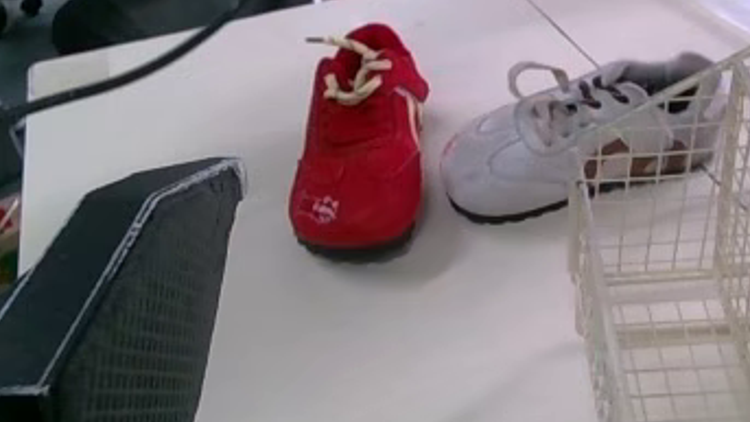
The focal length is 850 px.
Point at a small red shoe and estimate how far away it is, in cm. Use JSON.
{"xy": [357, 186], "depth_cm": 44.3}
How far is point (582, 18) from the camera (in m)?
0.65
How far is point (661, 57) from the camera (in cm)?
58.2
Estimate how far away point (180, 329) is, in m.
0.08
